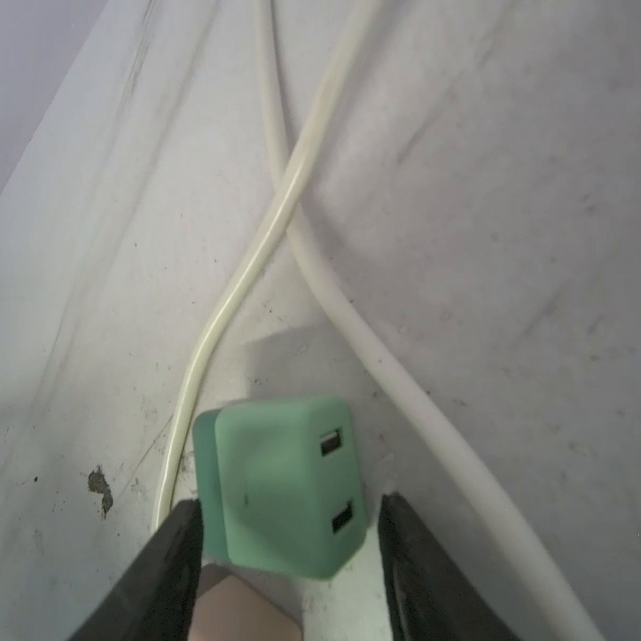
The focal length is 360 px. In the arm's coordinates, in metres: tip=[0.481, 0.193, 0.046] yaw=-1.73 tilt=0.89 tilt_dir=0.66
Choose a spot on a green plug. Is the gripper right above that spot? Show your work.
Green plug: at (280, 492)
Spot straight below the gripper: (283, 516)
Gap right in the image ≈ -0.001 m
Gap up in the image ≈ 0.005 m
Image right, in the arm's axes = (cos(yaw), sin(yaw)) = (cos(-1.73), sin(-1.73)) = (-0.159, -0.987)
Image up, in the arm's axes = (-sin(yaw), cos(yaw)) = (0.987, -0.159)
Move = gap right × image right + gap up × image up = -0.001 × (-0.159, -0.987) + 0.005 × (0.987, -0.159) = (0.005, 0.000) m
New position = tip + move = (0.481, 0.193) + (0.005, 0.000) = (0.486, 0.193) m
Length of the move = √(0.005² + 0.000²) = 0.005 m
Lined up (within 0.02 m)? 0.005 < 0.02, so yes
